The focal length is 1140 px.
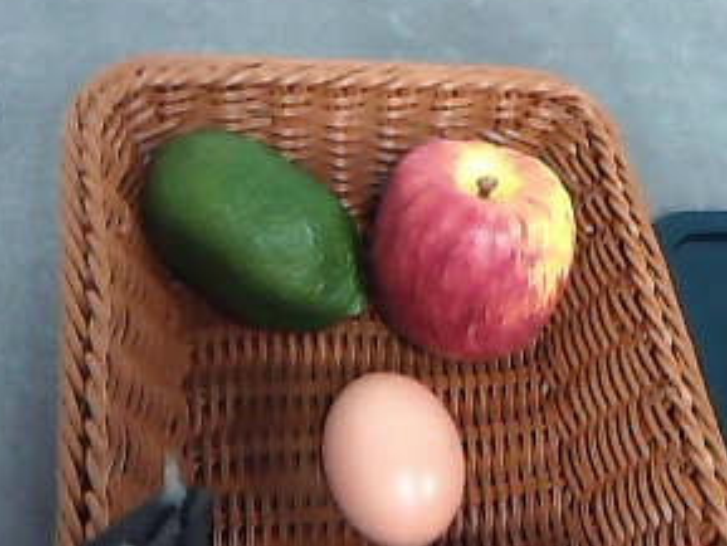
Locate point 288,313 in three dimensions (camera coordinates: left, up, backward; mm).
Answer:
(25, -13, -389)

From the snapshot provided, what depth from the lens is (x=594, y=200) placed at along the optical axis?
0.418 metres

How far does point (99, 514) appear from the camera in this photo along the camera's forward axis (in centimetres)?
31.4

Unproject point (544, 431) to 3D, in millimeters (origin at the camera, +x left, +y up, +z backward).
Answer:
(-65, -58, -410)

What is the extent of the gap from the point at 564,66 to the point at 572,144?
0.112m

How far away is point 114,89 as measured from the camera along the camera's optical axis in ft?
1.307

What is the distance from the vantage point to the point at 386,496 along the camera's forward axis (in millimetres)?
348

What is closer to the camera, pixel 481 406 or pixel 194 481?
pixel 194 481

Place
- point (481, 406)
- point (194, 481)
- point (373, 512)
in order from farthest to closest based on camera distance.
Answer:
point (481, 406) → point (194, 481) → point (373, 512)

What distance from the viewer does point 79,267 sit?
35.8 centimetres

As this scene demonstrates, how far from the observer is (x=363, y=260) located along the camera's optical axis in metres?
0.400

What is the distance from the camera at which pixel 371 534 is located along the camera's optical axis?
13.91 inches

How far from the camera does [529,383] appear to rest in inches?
16.57

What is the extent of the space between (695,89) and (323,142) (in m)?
0.208

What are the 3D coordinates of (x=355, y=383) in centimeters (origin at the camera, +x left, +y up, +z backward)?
(0.2, -3.6, -37.6)

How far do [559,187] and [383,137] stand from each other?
8.0 cm

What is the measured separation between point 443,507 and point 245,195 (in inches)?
4.69

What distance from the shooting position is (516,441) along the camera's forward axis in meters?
0.407

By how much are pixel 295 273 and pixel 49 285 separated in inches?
3.91

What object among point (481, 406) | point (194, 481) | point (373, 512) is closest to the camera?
point (373, 512)

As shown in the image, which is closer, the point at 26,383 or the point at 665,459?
the point at 665,459

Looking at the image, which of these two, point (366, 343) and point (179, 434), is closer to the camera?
point (179, 434)

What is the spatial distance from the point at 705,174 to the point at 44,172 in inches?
11.03
